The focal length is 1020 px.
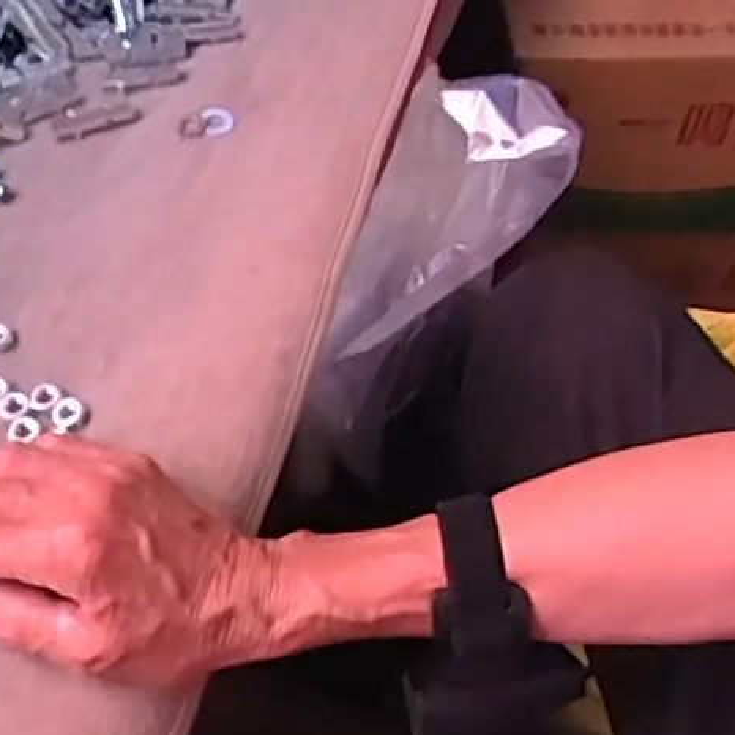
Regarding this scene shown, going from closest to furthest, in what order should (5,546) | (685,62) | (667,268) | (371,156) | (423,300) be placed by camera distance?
(5,546), (423,300), (371,156), (685,62), (667,268)

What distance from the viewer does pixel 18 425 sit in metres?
0.434

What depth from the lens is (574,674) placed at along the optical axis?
0.416 metres

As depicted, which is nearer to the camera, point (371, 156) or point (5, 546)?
point (5, 546)

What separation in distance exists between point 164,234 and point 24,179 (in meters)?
0.084

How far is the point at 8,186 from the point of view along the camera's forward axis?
0.507 meters

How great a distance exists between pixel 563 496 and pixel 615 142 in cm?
45.3

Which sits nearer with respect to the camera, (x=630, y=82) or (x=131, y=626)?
(x=131, y=626)

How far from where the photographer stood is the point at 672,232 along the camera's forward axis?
83.2 cm

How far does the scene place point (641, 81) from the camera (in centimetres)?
72.7

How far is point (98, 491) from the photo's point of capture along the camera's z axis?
0.372m

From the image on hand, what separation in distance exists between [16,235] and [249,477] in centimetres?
17.0

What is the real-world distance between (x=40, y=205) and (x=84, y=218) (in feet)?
0.081

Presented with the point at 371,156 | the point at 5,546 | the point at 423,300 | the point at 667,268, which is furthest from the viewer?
the point at 667,268

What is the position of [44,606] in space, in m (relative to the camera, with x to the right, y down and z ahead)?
(-0.115, 0.085, 0.366)

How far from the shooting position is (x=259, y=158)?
52.2 cm

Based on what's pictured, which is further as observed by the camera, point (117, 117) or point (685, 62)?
point (685, 62)

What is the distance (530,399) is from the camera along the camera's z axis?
510 mm

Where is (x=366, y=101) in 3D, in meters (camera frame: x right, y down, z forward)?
(0.000, -0.145, 0.560)

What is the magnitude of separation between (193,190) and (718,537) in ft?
0.979

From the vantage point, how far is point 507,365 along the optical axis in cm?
51.3

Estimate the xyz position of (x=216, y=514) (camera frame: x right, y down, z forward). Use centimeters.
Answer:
(-6.0, 5.9, 41.1)

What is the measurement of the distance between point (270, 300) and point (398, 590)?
0.157 metres
